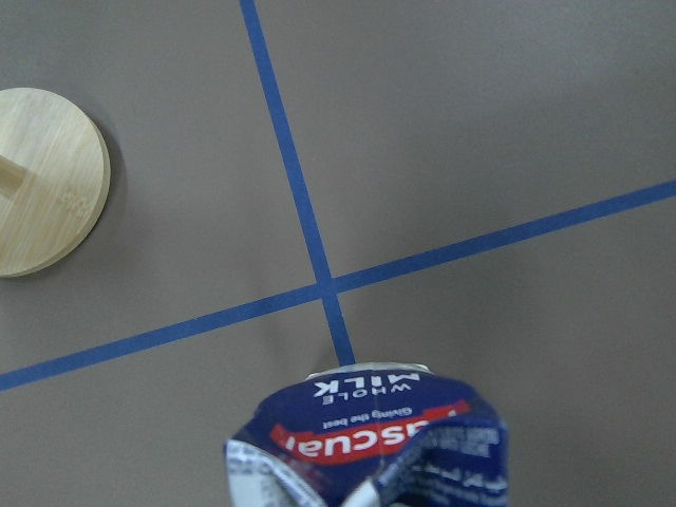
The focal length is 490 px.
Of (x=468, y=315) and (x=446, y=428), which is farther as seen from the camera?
(x=468, y=315)

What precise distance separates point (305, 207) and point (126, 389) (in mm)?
158

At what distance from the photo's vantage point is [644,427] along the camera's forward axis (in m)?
0.284

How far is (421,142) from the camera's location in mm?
320

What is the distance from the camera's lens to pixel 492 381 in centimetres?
29.3

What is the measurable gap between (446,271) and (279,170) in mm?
125

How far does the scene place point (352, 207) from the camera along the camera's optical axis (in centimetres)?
31.5

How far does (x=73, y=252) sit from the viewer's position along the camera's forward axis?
31.8 cm

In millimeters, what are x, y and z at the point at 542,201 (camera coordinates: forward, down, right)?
(309, -35, 128)

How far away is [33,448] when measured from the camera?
0.299 meters

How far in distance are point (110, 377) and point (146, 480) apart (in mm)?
65

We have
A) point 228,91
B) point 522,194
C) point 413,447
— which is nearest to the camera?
point 413,447

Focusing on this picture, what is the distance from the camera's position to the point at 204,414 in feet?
0.976

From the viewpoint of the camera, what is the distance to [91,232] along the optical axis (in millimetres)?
320

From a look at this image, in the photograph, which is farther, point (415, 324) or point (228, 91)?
point (228, 91)

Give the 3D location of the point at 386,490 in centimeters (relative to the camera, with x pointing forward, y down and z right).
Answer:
(10.3, 4.9, 1.0)

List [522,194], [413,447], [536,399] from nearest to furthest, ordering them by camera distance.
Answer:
[413,447], [536,399], [522,194]

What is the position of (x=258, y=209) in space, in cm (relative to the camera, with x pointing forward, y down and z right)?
(31.7, -3.0, -5.2)

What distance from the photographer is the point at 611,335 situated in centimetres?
29.4

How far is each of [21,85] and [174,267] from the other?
175 millimetres

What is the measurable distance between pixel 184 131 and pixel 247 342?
0.147 metres

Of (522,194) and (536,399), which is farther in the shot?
(522,194)

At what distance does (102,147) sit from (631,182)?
0.339 meters
